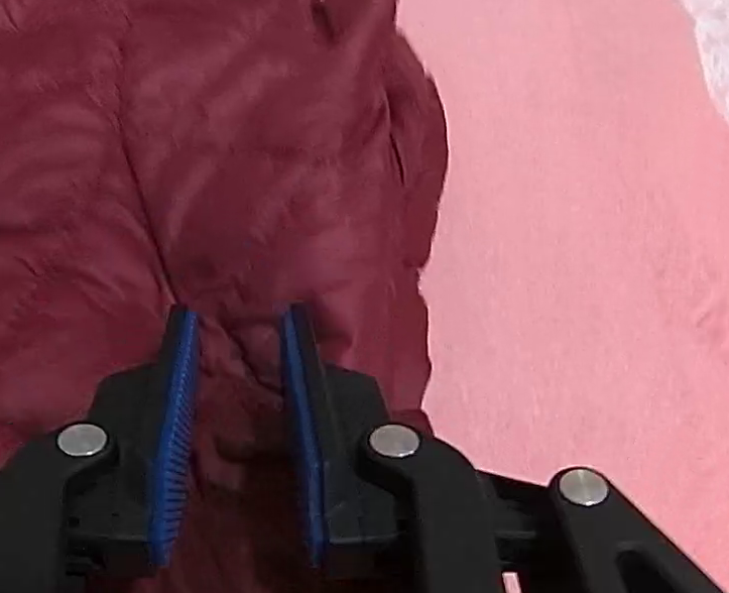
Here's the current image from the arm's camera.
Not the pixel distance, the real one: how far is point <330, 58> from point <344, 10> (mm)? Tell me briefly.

Going straight from point <330, 58> to point <344, 10> covers 27 millimeters.

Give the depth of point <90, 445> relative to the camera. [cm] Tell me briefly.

Point <90, 445> is at a depth of 7.4 centimeters.

